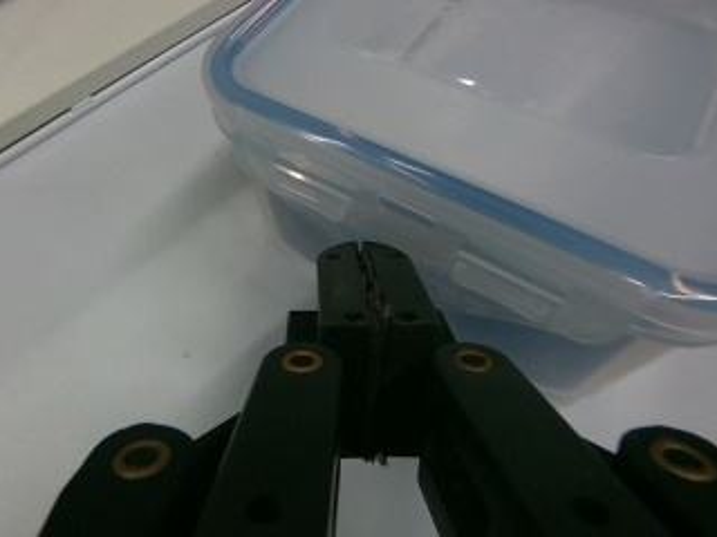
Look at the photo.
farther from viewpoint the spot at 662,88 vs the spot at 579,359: the spot at 662,88
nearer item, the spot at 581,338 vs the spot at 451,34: the spot at 581,338
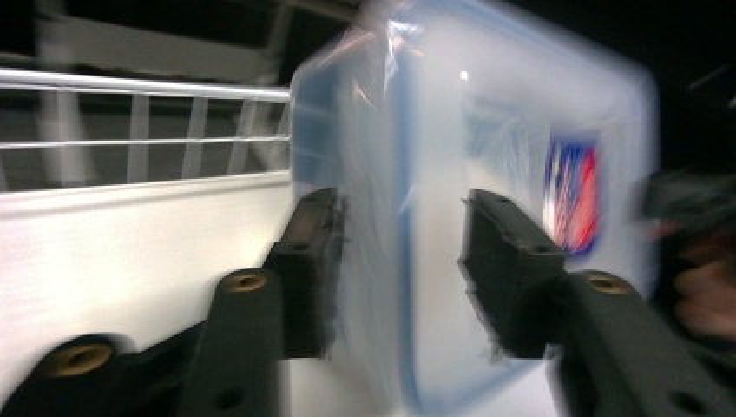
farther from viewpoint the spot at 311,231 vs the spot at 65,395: the spot at 311,231
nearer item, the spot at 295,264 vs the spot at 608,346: the spot at 608,346
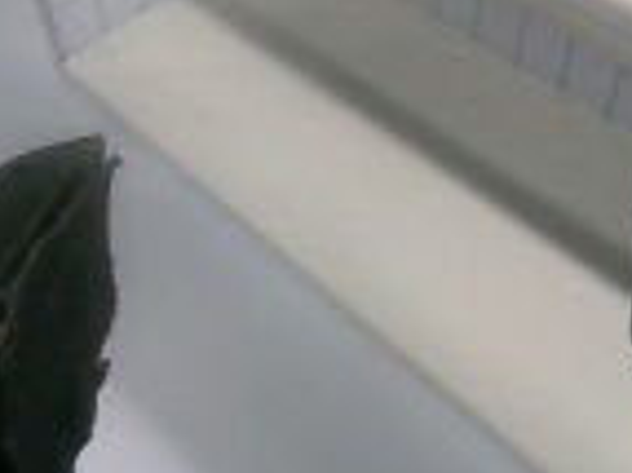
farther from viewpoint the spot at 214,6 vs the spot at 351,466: the spot at 214,6
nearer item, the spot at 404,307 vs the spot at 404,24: the spot at 404,307
